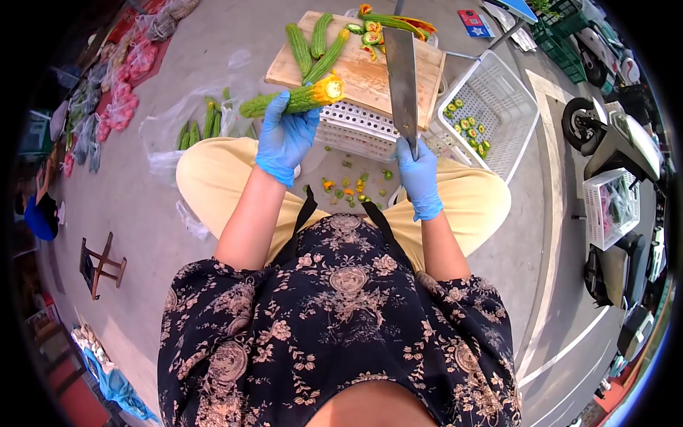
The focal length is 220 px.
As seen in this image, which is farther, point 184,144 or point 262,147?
point 184,144

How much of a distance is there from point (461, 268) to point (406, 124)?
25.7cm

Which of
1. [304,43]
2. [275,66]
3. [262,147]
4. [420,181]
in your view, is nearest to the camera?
[262,147]

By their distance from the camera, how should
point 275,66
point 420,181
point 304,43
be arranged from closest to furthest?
point 420,181
point 304,43
point 275,66

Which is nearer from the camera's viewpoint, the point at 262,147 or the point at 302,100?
the point at 302,100

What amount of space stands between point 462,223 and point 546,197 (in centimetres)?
113.6

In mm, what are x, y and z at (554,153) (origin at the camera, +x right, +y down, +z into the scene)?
(1375, -429, 882)

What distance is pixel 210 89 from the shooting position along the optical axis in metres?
0.953

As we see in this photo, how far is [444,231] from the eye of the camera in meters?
0.336

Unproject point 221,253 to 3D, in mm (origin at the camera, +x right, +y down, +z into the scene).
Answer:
(-197, 62, 320)

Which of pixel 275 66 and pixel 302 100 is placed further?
pixel 275 66

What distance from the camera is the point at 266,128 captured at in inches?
10.53

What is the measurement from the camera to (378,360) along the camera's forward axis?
0.484 ft

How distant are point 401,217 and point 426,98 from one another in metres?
0.378

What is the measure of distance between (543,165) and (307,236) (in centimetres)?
144.0

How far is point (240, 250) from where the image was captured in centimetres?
31.2

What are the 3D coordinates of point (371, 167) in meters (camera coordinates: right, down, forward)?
(0.125, -0.196, 0.912)

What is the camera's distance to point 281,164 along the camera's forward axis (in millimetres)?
296

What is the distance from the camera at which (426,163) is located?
324 mm

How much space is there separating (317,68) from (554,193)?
4.875 feet

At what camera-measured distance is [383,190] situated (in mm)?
899

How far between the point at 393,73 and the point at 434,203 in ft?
0.701

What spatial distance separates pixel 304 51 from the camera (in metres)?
0.507
